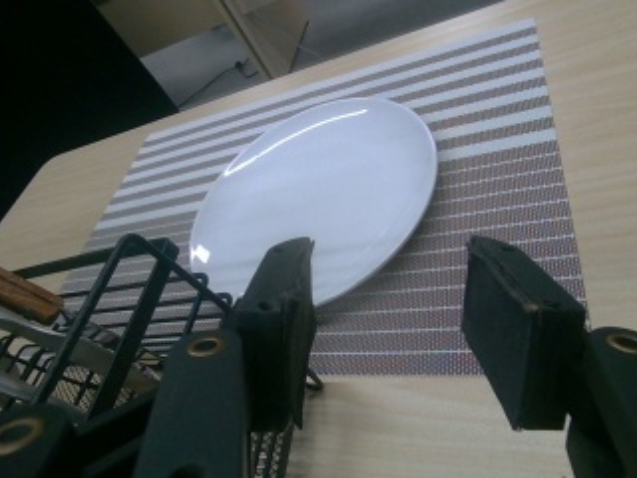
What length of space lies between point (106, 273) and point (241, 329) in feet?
0.25

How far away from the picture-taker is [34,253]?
0.51 meters

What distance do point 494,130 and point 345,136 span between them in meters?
0.12

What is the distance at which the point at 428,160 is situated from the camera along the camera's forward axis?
0.938 ft

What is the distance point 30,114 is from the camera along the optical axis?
129.9cm

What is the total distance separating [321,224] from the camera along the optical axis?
31.3 cm

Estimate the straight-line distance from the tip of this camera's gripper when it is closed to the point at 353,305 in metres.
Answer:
0.16

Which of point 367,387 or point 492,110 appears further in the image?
point 492,110

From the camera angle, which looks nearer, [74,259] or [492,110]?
[74,259]

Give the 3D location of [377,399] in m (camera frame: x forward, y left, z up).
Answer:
(0.224, -0.031, -0.084)

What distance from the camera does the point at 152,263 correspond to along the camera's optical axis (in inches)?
15.35

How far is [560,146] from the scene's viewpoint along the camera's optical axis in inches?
10.26

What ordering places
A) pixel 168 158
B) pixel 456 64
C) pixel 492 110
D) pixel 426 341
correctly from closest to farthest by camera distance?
pixel 426 341 → pixel 492 110 → pixel 456 64 → pixel 168 158

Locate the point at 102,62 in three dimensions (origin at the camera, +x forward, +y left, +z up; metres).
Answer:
(1.446, 0.695, 0.571)

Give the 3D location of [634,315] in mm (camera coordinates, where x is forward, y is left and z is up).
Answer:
(188, -146, -35)

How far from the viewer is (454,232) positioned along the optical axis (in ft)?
0.86

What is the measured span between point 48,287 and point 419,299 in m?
0.39

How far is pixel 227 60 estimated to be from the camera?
229.4cm

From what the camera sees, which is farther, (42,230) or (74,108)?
(74,108)

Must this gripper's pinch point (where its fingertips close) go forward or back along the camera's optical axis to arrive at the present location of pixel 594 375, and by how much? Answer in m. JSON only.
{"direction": "back", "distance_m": 0.051}

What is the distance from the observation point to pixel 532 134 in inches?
10.89

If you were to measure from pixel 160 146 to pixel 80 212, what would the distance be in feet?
0.39

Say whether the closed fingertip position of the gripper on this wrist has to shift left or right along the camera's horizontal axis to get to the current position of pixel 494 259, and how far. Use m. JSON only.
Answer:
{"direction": "right", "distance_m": 0.018}

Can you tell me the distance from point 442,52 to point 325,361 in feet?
0.94

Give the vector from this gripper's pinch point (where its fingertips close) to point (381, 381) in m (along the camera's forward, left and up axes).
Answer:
(0.118, -0.017, -0.067)

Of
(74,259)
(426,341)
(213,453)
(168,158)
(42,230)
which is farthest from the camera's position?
(42,230)

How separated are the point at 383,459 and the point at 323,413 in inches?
1.65
